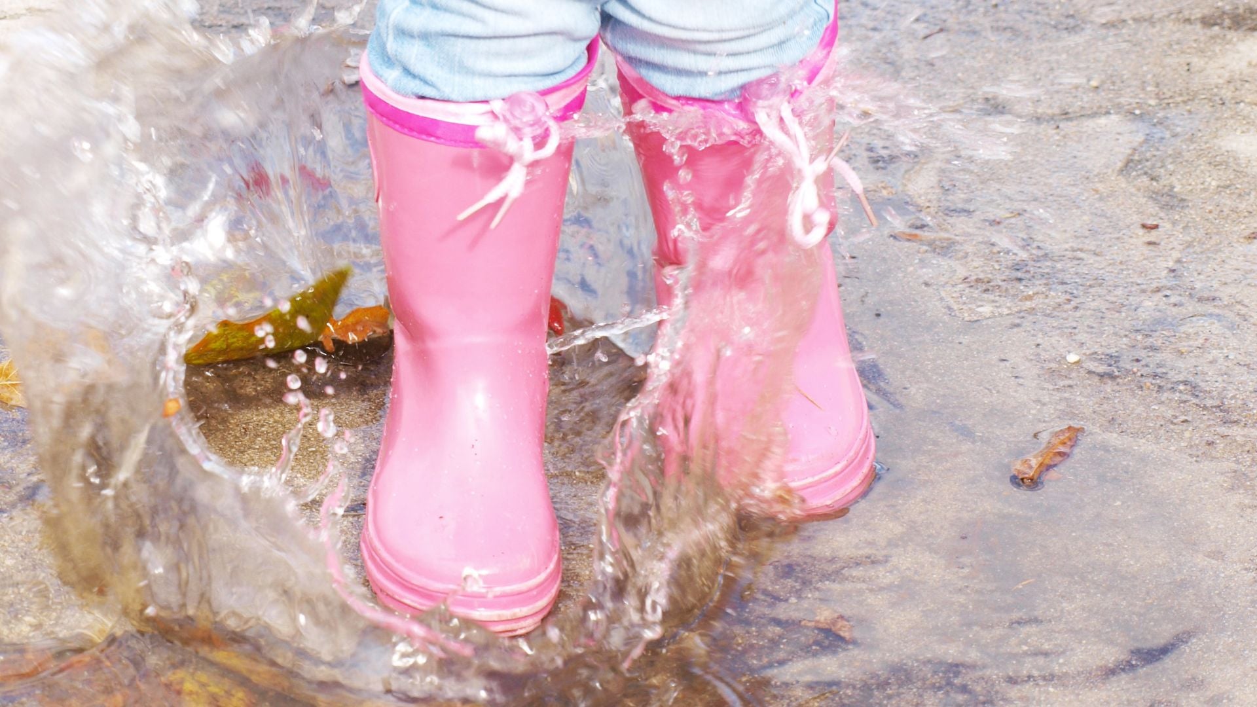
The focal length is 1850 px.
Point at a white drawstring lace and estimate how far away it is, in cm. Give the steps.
Position in the image: (808, 171)
Opposite edges: (781, 102), (827, 232)
Apparent size = √((827 - 781)² + (232 - 102)²) = 138 px
Physical size ≈ 5.7 cm
Depth = focal length · physical size / apparent size = 1850 · 5.7 / 138 = 76.4 cm
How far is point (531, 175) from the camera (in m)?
0.744
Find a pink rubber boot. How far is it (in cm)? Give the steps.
Position in the image: (468, 350)
Opposite edges: (463, 611), (473, 103)
Apparent size = √((473 - 463)² + (611 - 103)²) = 508 px
Physical size ≈ 21.2 cm
Depth = focal length · physical size / apparent size = 1850 · 21.2 / 508 = 77.2 cm
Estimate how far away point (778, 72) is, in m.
0.770
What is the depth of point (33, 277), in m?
0.748
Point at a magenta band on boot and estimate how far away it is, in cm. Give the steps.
Position in the image: (463, 113)
Opposite edges: (367, 108), (583, 96)
Apparent size = √((583 - 367)² + (108 - 96)²) = 216 px
Physical size ≈ 8.5 cm
Depth = focal length · physical size / apparent size = 1850 · 8.5 / 216 = 72.8 cm
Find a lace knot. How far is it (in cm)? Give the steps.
Position in the image: (516, 146)
Opposite edges: (489, 228), (534, 93)
Apparent size = √((534 - 489)² + (228 - 93)²) = 142 px
Physical size ≈ 5.6 cm
Depth = focal length · physical size / apparent size = 1850 · 5.6 / 142 = 73.0 cm
